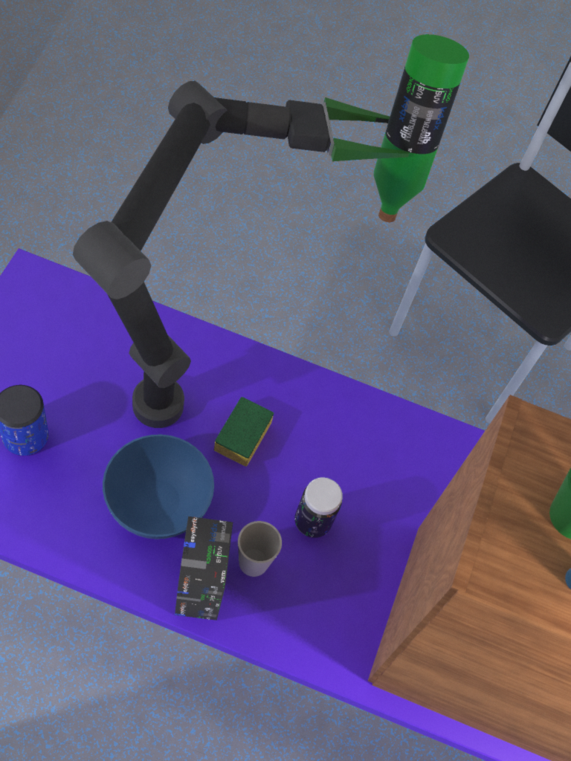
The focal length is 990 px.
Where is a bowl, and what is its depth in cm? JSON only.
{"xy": [157, 486], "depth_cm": 158.7}
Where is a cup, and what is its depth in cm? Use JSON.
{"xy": [258, 547], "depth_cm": 154.9}
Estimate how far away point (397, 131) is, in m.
1.539
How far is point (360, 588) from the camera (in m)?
1.552
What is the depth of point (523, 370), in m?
2.542
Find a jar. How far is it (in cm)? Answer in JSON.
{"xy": [318, 507], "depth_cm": 148.8}
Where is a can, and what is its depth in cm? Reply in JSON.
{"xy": [22, 420], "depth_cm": 149.7}
